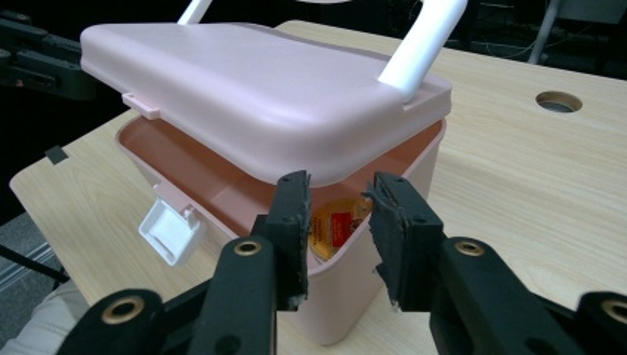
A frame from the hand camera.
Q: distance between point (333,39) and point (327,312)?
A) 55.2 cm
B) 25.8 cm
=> A) 55.2 cm
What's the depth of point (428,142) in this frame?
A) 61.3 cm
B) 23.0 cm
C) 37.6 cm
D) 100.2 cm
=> B) 23.0 cm
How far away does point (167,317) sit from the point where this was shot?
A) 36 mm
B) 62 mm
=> B) 62 mm
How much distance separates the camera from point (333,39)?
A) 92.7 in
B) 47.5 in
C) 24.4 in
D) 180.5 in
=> C) 24.4 in
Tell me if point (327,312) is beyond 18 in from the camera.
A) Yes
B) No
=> B) No
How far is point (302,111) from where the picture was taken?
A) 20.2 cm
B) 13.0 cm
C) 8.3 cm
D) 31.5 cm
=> B) 13.0 cm
